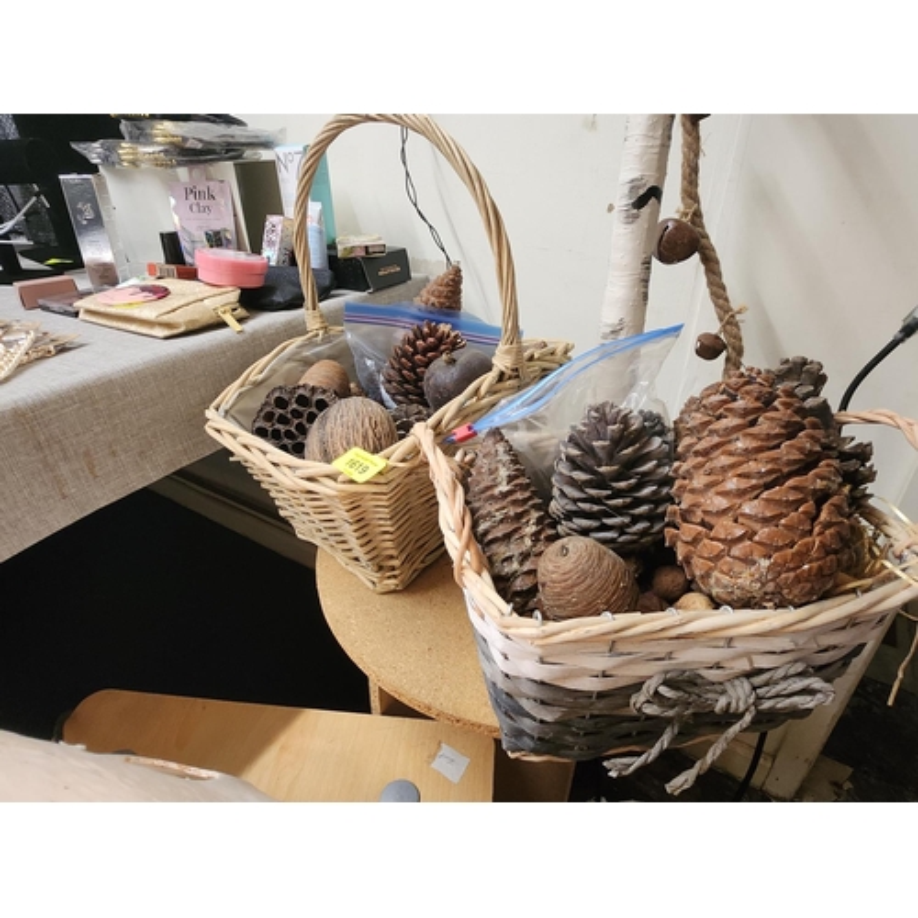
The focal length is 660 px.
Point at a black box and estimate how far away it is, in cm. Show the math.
Location: (371, 270)
Endpoints: (333, 272), (410, 267)
Size in pixels = √((410 - 333)² + (272 - 267)²) = 77 px
Actual size ≈ 10.7 cm
Distance from the camera = focal length × actual size / size in pixels = 660 × 10.7 / 77 = 91.7 cm
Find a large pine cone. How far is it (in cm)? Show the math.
Location: (759, 494)
Endpoints: (737, 371), (779, 604)
Size in pixels = √((779 - 737)² + (604 - 371)²) = 237 px
Actual size ≈ 15.1 cm
Distance from the camera = focal length × actual size / size in pixels = 660 × 15.1 / 237 = 42.1 cm
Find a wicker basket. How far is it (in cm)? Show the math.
Location: (404, 485)
Endpoints: (342, 562), (441, 129)
Size in pixels = √((441 - 342)² + (562 - 129)²) = 444 px
Actual size ≈ 38.7 cm
Distance from the camera = focal length × actual size / size in pixels = 660 × 38.7 / 444 = 57.5 cm
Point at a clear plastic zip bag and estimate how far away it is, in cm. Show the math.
Location: (575, 399)
Endpoints: (448, 443), (682, 327)
Size in pixels = √((682 - 448)² + (443 - 327)²) = 261 px
Actual size ≈ 21.9 cm
Distance from the camera = focal length × actual size / size in pixels = 660 × 21.9 / 261 = 55.4 cm
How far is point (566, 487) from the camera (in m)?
0.490
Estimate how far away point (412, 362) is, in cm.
68.8
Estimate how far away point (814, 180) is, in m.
0.643
